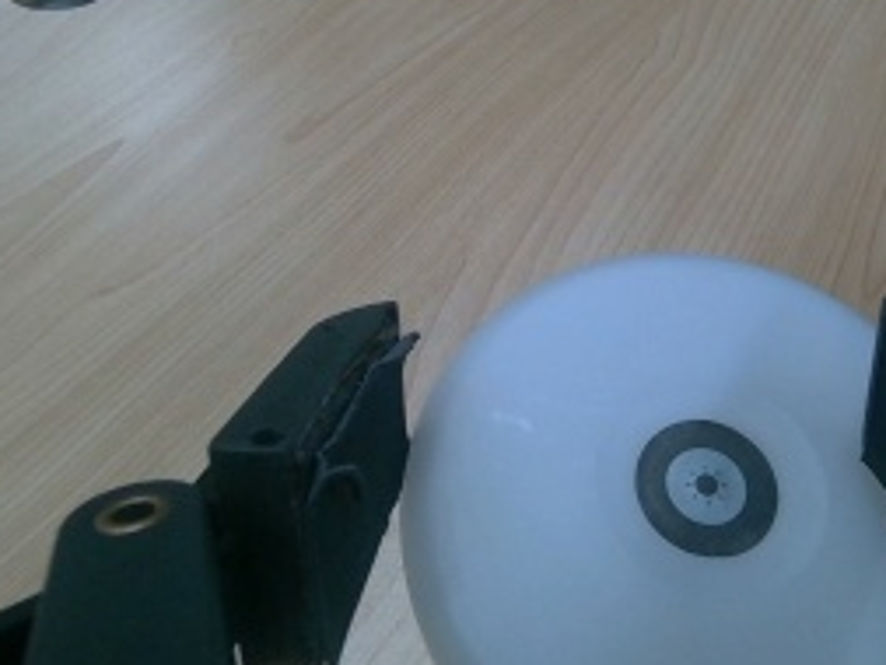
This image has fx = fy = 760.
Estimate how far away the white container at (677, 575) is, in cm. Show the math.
True size: about 5.6 cm
Opposite edges: (404, 493), (884, 493)
Apparent size = 884 - 404 = 480 px
Depth = focal length * true size / apparent size = 760 * 5.6 / 480 = 8.9 cm
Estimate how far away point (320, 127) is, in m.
0.30
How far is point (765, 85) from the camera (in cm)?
34.4
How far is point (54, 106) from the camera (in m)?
0.30
